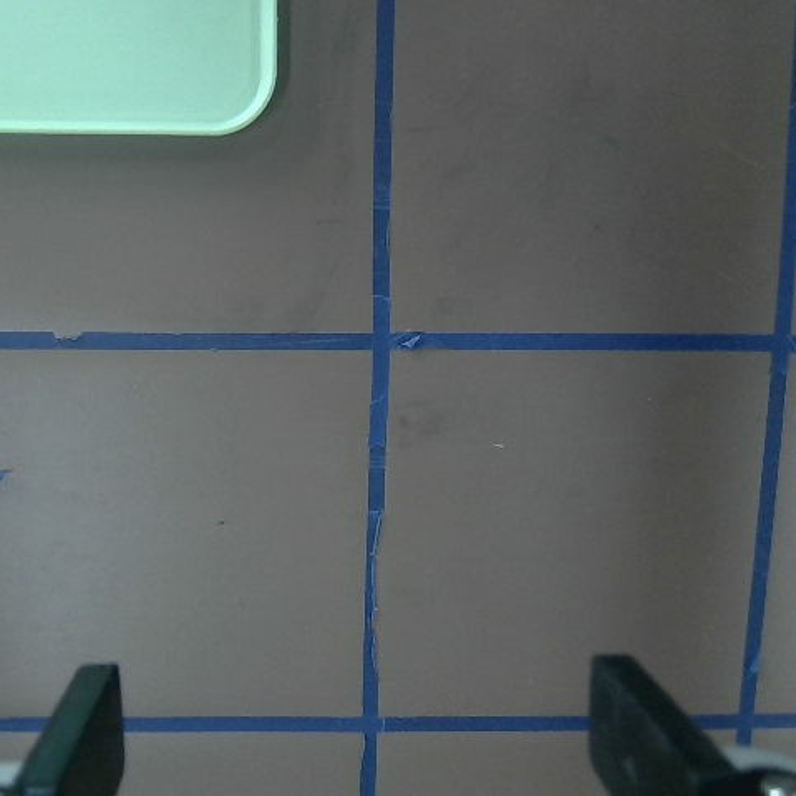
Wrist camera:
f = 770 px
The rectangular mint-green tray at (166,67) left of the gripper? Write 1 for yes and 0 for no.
1

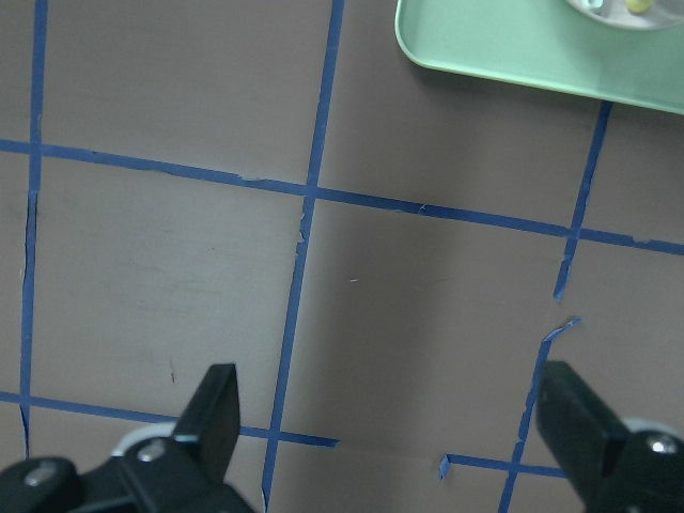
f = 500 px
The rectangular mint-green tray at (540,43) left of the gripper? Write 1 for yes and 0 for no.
0

